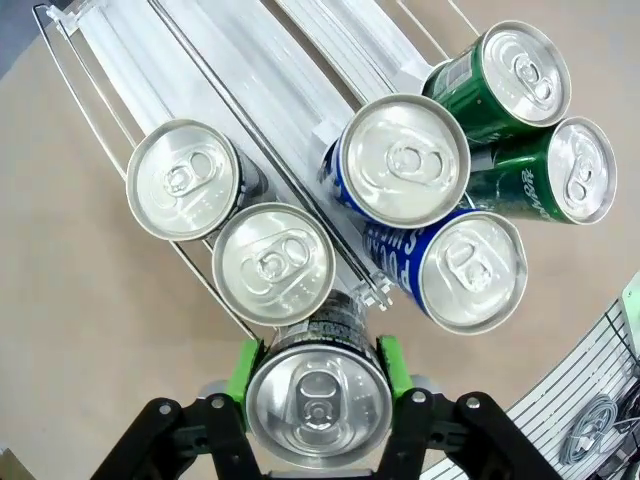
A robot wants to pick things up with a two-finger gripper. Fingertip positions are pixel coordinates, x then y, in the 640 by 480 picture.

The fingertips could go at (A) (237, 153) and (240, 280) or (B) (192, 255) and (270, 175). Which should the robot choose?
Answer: B

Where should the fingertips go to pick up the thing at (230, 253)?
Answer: [[198, 263], [281, 169]]

